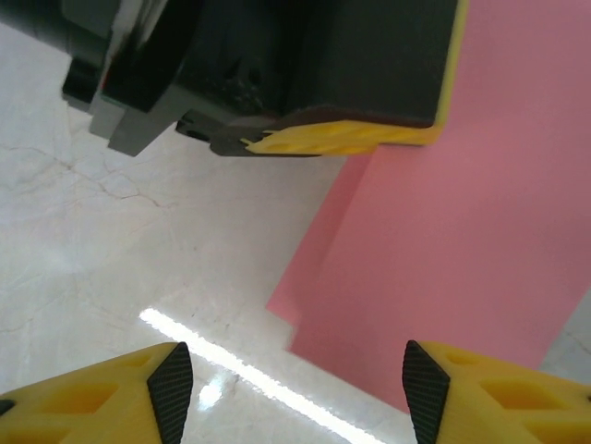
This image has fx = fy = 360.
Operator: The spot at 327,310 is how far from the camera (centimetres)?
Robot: 14.8 centimetres
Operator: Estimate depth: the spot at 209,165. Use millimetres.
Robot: 161 millimetres
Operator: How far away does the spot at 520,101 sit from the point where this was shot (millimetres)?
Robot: 137 millimetres
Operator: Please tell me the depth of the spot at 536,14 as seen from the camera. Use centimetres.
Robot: 13.8 centimetres
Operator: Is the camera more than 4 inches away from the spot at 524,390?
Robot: no
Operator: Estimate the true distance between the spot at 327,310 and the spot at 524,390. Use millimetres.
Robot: 85 millimetres
